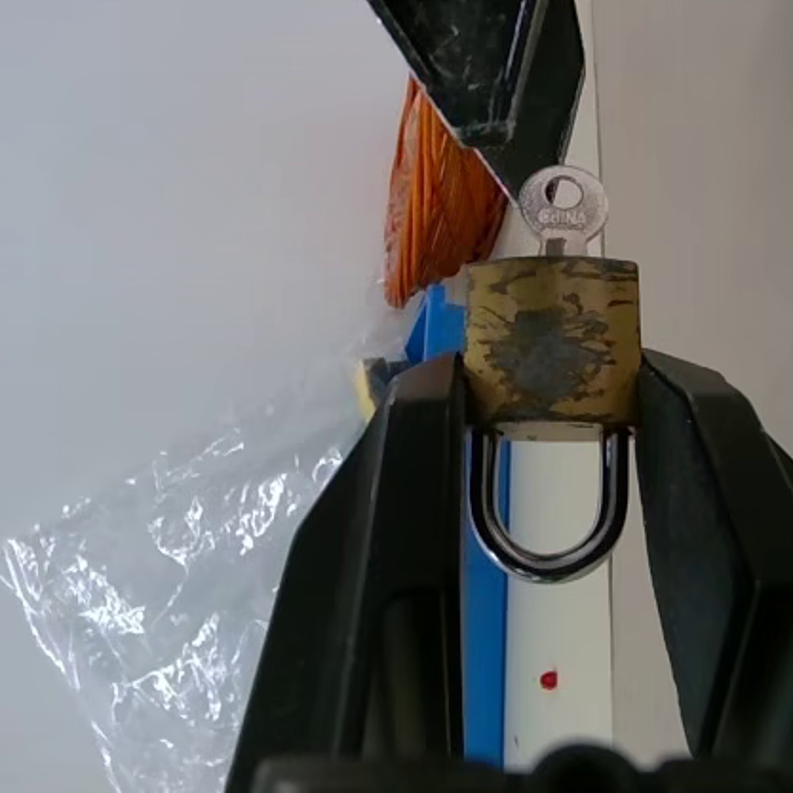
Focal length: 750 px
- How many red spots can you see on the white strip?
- There is one red spot on the white strip.
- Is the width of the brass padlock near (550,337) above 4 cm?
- no
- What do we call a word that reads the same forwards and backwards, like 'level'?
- A word that reads the same both ways is called a palindrome.
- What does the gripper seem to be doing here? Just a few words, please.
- Holding a padlock
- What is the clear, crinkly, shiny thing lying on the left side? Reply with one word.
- Bag
